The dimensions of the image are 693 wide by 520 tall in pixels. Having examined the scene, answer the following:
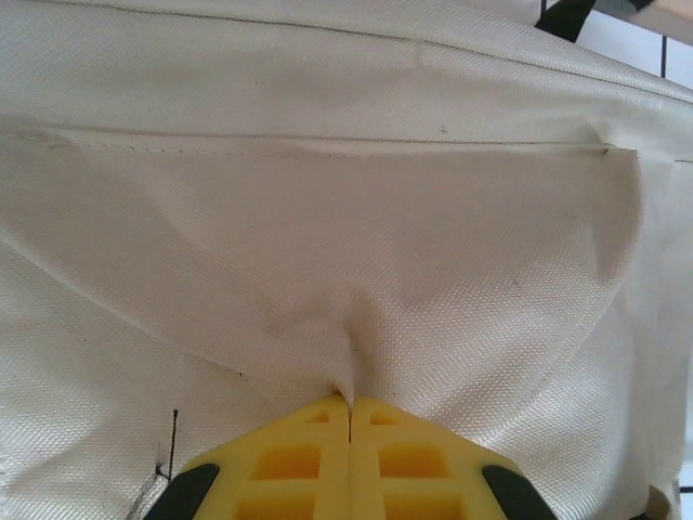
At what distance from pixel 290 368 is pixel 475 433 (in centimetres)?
4.8

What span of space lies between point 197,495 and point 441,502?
33mm

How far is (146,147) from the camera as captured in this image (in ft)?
0.365

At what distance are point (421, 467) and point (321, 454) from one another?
0.018 meters

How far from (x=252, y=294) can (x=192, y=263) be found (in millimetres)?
16

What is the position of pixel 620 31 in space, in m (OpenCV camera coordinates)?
(0.180, -0.150, 0.276)

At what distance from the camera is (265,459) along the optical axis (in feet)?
0.231

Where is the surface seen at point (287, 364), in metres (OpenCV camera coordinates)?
(-0.013, 0.024, 0.099)

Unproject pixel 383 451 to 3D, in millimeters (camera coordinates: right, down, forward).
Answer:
(7, 31, 71)

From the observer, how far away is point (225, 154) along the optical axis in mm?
117

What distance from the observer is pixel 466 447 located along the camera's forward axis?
0.069 meters

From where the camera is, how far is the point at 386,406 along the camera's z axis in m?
0.085

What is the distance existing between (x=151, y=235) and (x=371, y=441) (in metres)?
0.070

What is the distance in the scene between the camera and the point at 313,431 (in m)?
0.075

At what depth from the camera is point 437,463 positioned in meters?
0.070

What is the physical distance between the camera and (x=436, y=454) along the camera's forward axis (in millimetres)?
70

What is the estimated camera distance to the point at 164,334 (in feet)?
0.321
